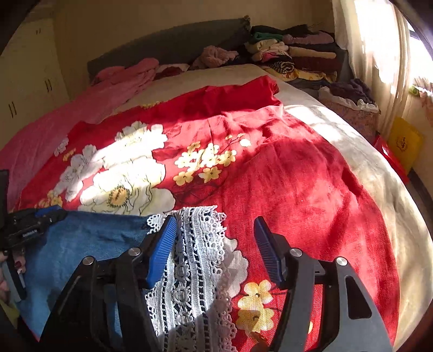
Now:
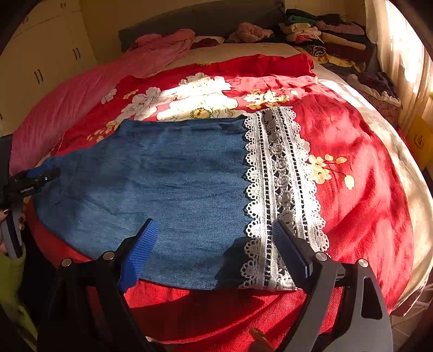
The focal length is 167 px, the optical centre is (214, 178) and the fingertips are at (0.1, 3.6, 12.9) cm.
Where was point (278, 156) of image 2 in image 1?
[182, 308]
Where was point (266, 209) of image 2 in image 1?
out of view
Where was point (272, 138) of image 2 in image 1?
[178, 273]
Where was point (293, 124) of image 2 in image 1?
[210, 250]
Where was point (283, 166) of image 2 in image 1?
[187, 325]
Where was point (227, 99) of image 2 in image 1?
[154, 166]
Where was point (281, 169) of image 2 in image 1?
[185, 327]
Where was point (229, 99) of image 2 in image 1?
[156, 165]
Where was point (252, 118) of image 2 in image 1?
[157, 230]
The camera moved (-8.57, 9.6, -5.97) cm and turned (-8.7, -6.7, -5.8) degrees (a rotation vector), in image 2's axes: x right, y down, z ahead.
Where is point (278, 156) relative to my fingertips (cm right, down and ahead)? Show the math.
Match in image 1: (182, 308)
Lens distortion: too large to triangulate
Estimated depth ~ 16.4 cm
Right of the camera ~ 6.7 cm
Down from the camera ~ -2.3 cm
Offset = (right, down, depth) - fingertips = (6.7, -2.3, 16.4) - (0.1, 3.6, 12.9) = (6.6, -5.9, 3.5) cm
Between the fingers? no
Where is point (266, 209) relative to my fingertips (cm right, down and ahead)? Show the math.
Match in image 1: out of view, so can't triangulate
Estimated depth ~ 13.9 cm
Right of the camera ~ 4.6 cm
Down from the camera ~ 2.7 cm
Offset = (right, down, depth) - fingertips = (4.6, 2.7, 13.9) - (0.1, 3.6, 12.9) = (4.5, -0.9, 1.0) cm
Between the fingers? maybe
